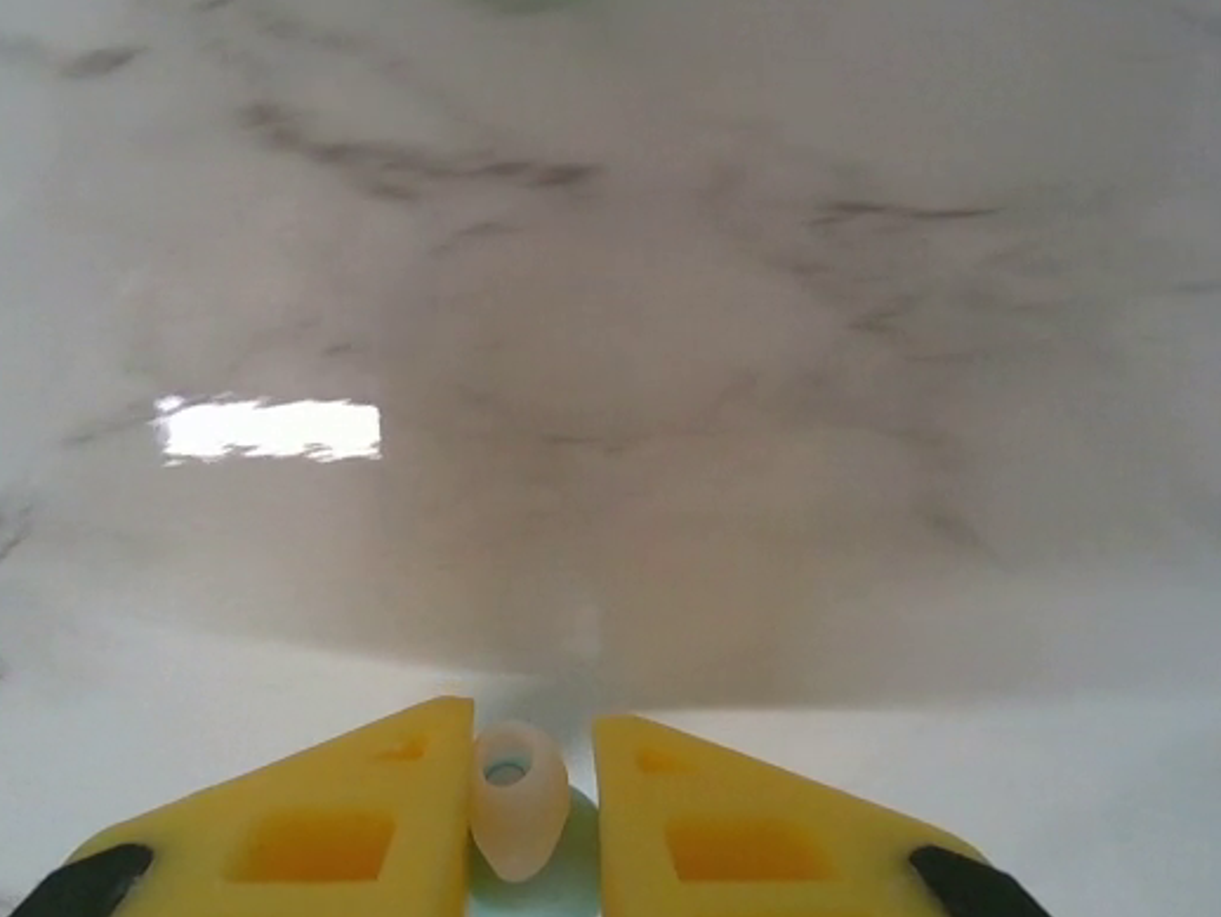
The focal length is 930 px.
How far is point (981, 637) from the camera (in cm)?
9.3
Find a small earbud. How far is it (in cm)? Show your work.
Location: (517, 795)
Opposite edges: (519, 722), (519, 882)
Apparent span = 882 − 722 = 160 px
True span ≈ 1.5 cm
Depth = focal length × true span ÷ apparent span = 930 × 1.5 ÷ 160 = 8.7 cm
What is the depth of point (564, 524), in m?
0.093
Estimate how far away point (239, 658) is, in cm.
10.6
